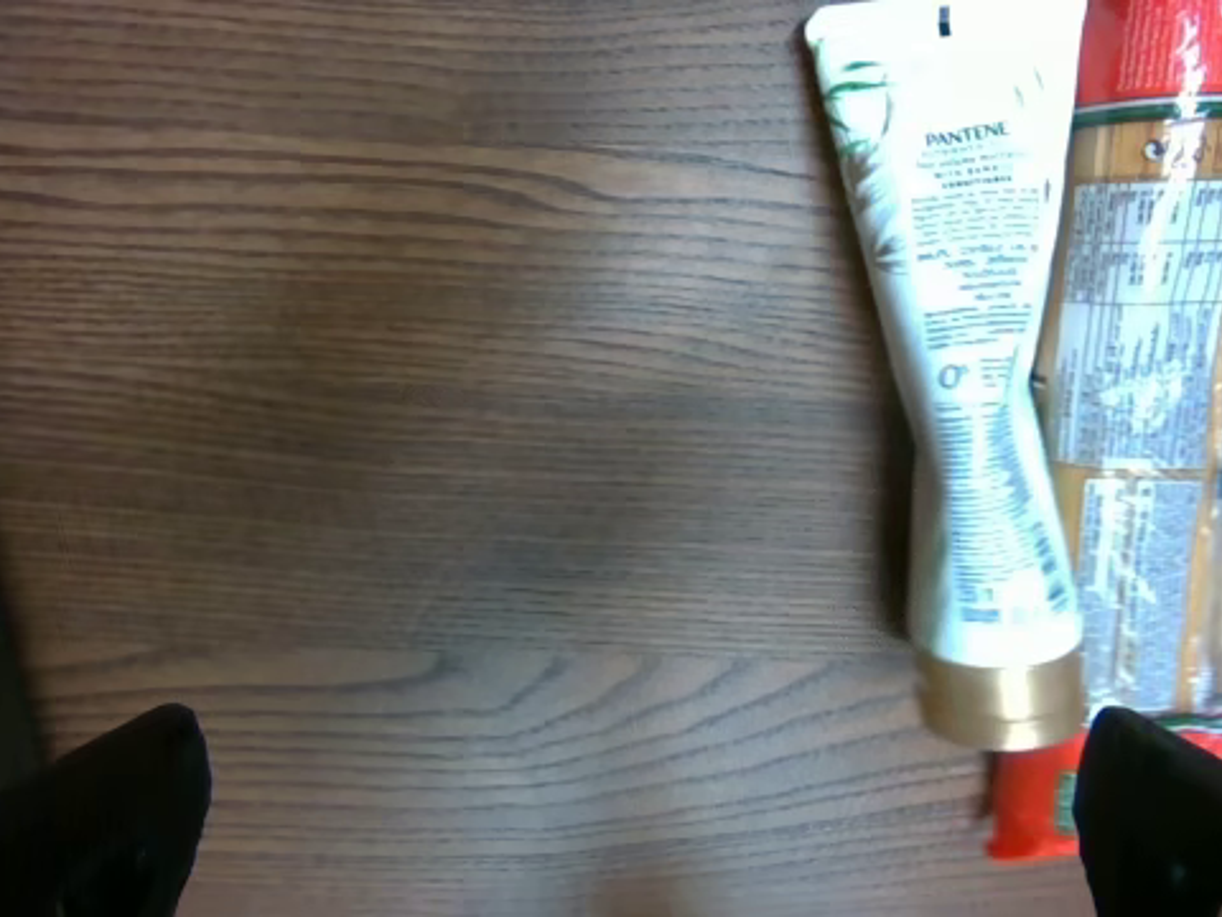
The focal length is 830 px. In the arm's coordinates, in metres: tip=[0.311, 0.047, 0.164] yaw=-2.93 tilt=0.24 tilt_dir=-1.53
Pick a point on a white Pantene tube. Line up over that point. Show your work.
White Pantene tube: at (945, 75)
Going straight down, the gripper lands at: (604, 449)
Error right in the image: about 0.091 m
Error up in the image: about 0.108 m
Image right, in the arm's axes = (cos(yaw), sin(yaw)) = (cos(-2.93), sin(-2.93)) = (-0.978, -0.210)
Image up, in the arm's axes = (-sin(yaw), cos(yaw)) = (0.210, -0.978)
Move = error right * image right + error up * image up = 0.091 * (-0.978, -0.210) + 0.108 * (0.210, -0.978) = (-0.066, -0.125) m
Target = tip + move = (0.311, 0.047) + (-0.066, -0.125) = (0.245, -0.078) m
Length of the move = sqrt((-0.066)^2 + (-0.125)^2) = 0.141 m
Already lined up (within 0.02 m)? 0.141 >= 0.02, so no
